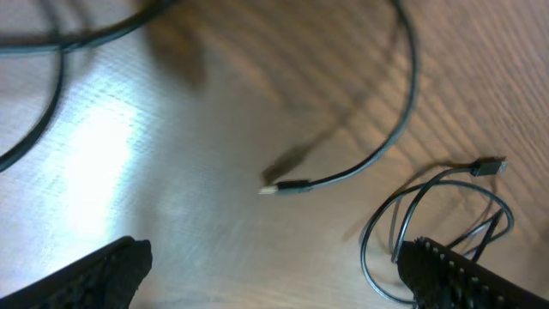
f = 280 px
From the camera, how far is the point at 119,185? Report lengths in millimeters. -> It's about 171 mm away.
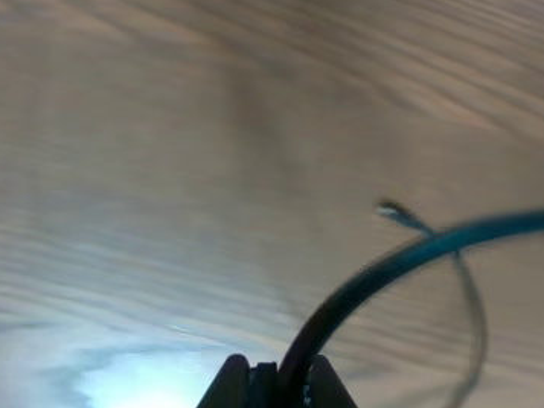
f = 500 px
From the camera, how far is the point at 86,191? Report lengths in millimeters. -> It's about 306 mm away.
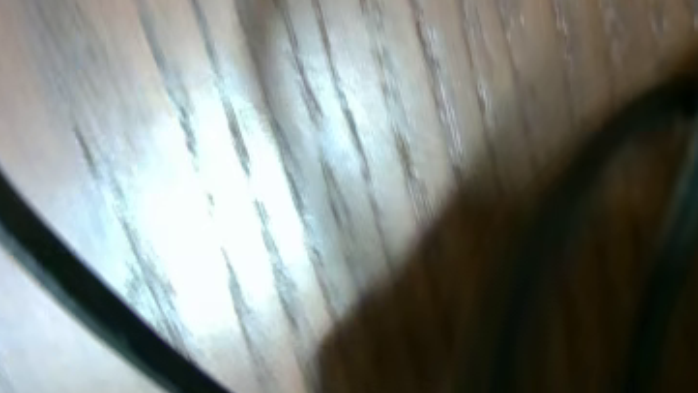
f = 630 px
From the camera, how far is the point at 145,55? Report lengths in millimeters. -> It's about 96 mm away.
